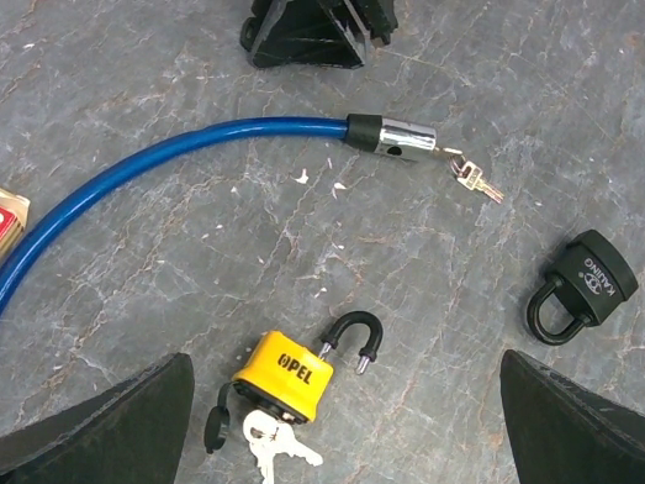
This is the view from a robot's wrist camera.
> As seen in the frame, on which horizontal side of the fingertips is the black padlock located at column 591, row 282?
right
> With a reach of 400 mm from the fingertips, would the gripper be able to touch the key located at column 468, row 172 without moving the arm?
yes
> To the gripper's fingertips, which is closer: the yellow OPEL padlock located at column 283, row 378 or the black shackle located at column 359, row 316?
yellow OPEL padlock
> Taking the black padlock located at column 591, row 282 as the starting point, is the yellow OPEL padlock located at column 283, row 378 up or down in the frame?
down
